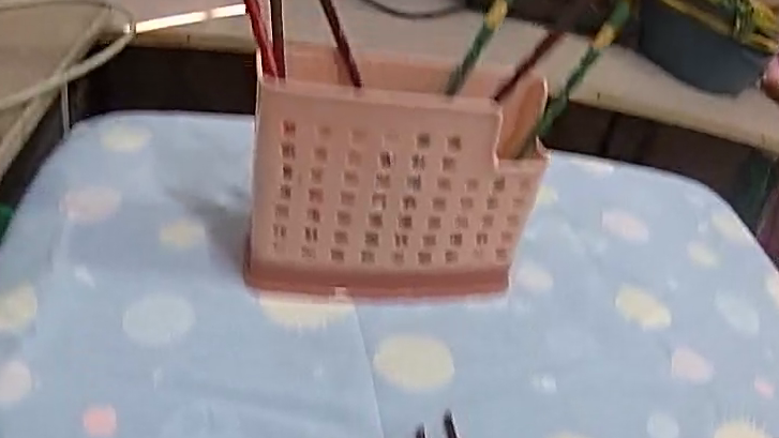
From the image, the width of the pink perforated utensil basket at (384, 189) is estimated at 0.179 metres.
